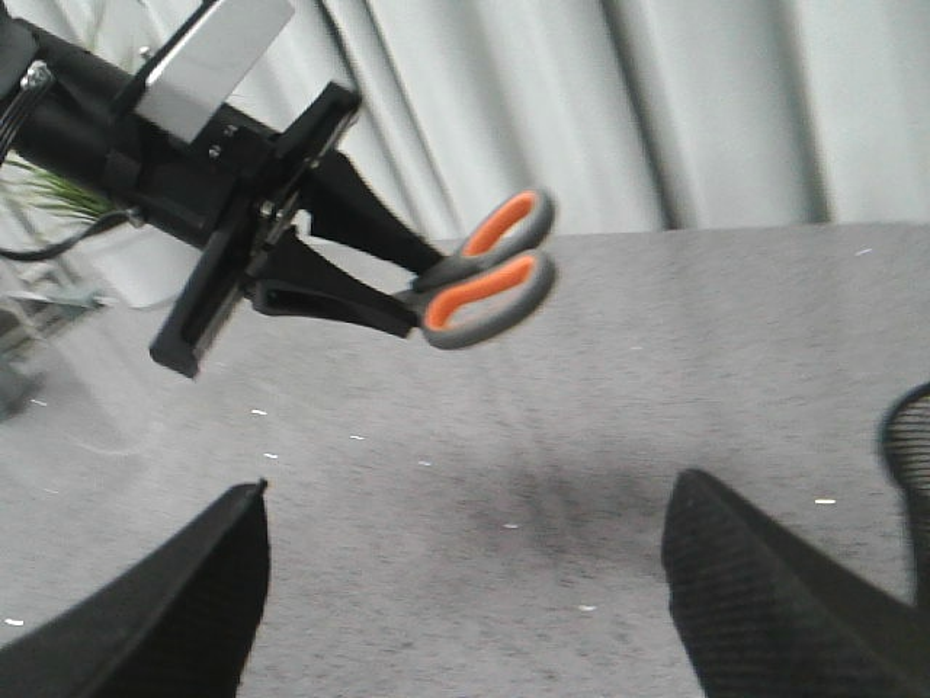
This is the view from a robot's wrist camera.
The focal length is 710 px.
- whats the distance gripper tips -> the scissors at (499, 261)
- About 204 mm
